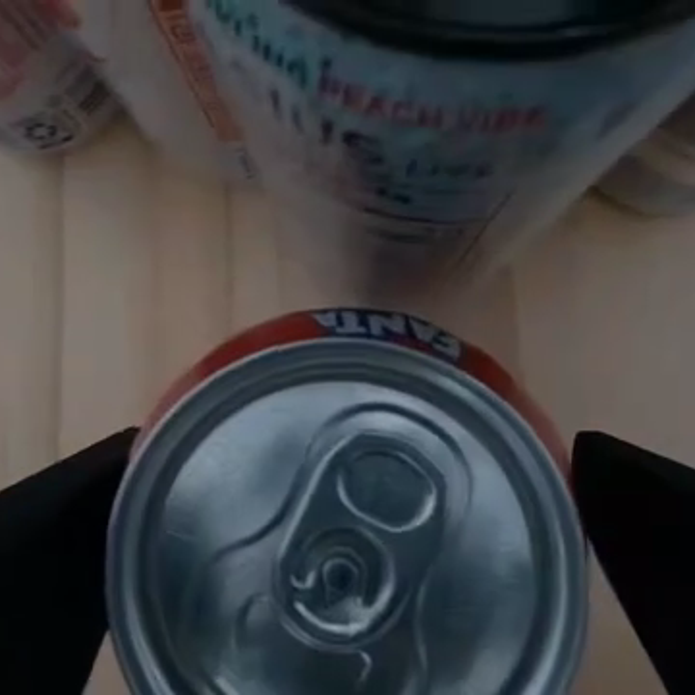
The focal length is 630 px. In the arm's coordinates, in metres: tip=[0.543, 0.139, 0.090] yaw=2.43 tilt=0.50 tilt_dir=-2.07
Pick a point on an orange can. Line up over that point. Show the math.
Orange can: pixel (348, 531)
Where the gripper would land: (370, 461)
Gap right in the picture ≈ -0.003 m
Gap up in the picture ≈ -0.009 m
Picture right, in the arm's axes = (cos(yaw), sin(yaw)) = (cos(2.43), sin(2.43)) = (-0.757, 0.653)
Picture up, in the arm's axes = (-sin(yaw), cos(yaw)) = (-0.653, -0.757)
Move = gap right * picture right + gap up * picture up = -0.003 * (-0.757, 0.653) + (-0.009) * (-0.653, -0.757) = (0.008, 0.005) m
Target = tip + move = (0.543, 0.139) + (0.008, 0.005) = (0.551, 0.144) m
Length of the move = sqrt(0.008^2 + 0.005^2) = 0.009 m
Lined up already (within 0.02 m)? 0.009 < 0.02, so yes
